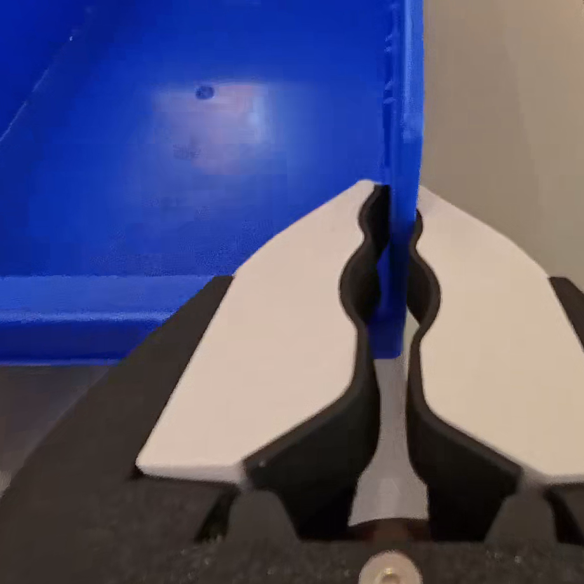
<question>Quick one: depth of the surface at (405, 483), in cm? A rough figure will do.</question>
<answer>19 centimeters</answer>
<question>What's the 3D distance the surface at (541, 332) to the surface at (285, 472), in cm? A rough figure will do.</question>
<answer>4 centimeters</answer>
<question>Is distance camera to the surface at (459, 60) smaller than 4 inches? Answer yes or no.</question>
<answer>no</answer>
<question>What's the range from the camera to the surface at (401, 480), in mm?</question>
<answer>190 millimeters</answer>
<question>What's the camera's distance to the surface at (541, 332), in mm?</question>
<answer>77 millimeters</answer>
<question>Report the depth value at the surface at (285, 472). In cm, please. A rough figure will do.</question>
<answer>7 centimeters</answer>
